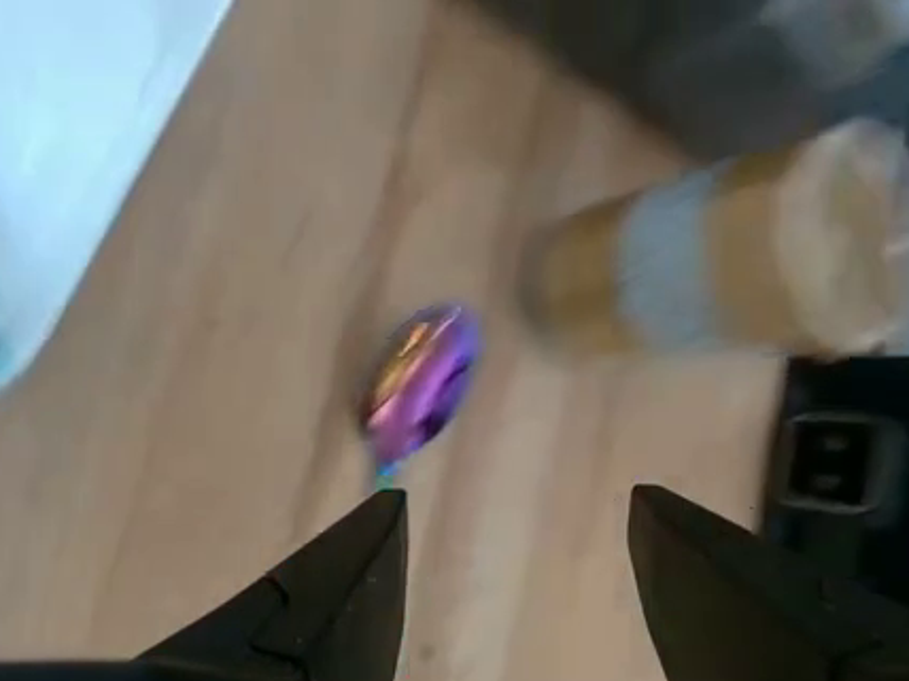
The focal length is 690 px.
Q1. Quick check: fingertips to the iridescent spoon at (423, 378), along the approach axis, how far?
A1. 10.5 cm ahead.

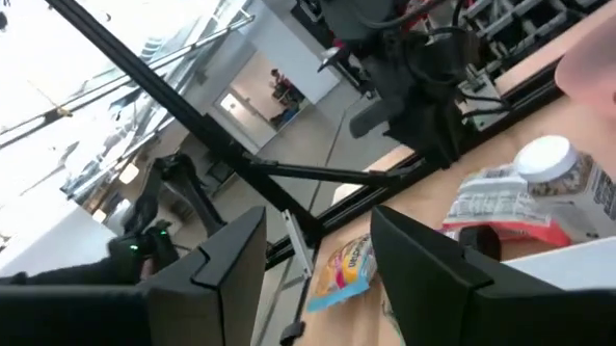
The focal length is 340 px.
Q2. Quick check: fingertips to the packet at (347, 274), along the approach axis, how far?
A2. 30.1 cm ahead.

